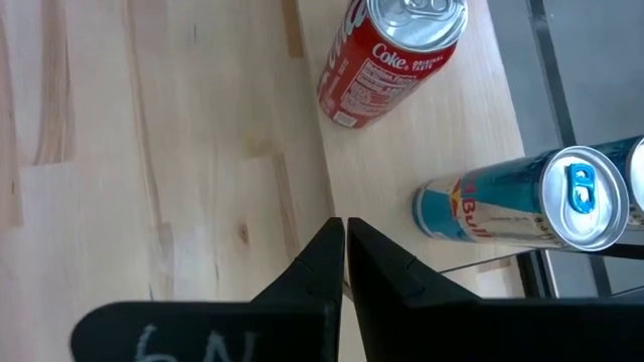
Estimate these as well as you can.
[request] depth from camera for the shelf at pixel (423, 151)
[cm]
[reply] 29.4cm
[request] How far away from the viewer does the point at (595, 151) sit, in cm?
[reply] 16.3cm
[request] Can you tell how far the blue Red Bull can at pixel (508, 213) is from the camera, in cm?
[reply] 17.4cm
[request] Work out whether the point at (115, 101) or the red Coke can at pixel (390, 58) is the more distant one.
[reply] The point at (115, 101)
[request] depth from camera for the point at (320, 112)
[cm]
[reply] 27.9cm
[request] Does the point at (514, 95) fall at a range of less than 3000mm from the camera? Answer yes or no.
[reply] Yes
